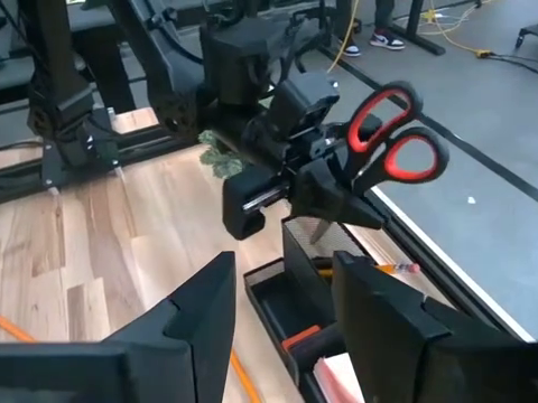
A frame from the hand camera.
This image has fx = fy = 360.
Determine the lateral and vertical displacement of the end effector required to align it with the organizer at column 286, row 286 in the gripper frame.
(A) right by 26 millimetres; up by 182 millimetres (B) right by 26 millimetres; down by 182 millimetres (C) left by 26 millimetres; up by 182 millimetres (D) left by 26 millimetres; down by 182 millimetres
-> B
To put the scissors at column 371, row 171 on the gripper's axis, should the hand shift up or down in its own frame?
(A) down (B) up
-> A
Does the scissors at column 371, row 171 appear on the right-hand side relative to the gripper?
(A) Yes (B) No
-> A
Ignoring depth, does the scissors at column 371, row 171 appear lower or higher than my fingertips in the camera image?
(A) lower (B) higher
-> B
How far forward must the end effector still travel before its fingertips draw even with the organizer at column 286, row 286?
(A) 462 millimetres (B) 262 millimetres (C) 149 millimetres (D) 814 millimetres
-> B
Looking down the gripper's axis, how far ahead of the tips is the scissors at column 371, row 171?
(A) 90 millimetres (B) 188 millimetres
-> B
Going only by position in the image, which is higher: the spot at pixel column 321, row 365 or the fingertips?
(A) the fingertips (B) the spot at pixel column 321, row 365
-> A
